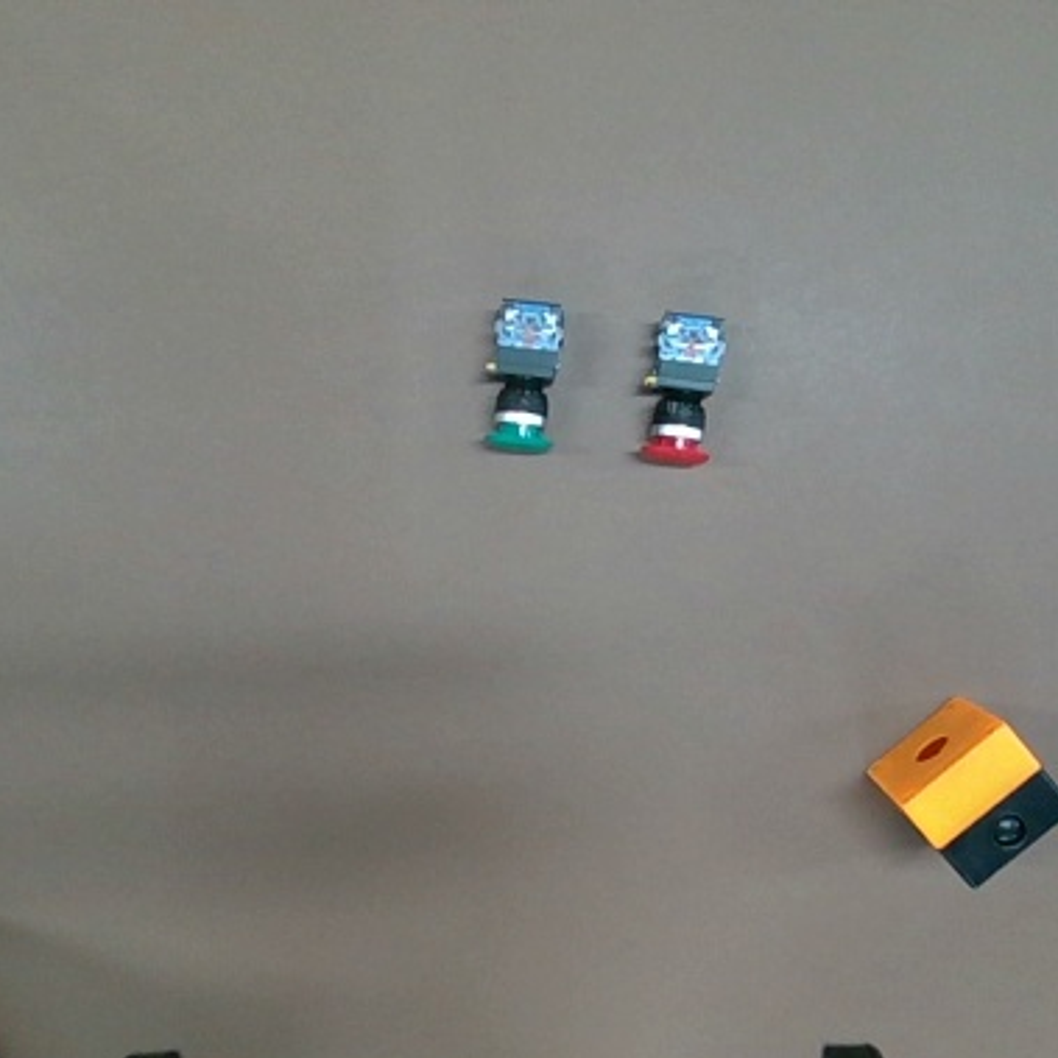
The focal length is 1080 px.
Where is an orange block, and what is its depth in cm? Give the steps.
Position in the image: (964, 760)
Edge pixels: (902, 812), (1007, 724)
Size in pixels = sqrt((1007 - 902)**2 + (812 - 724)**2) = 137 px
Actual size ~ 7.2 cm
Depth = focal length * actual size / size in pixels = 1080 * 7.2 / 137 = 56.8 cm
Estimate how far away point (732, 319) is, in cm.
60.3
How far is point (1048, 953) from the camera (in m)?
0.68
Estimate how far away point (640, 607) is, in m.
0.64
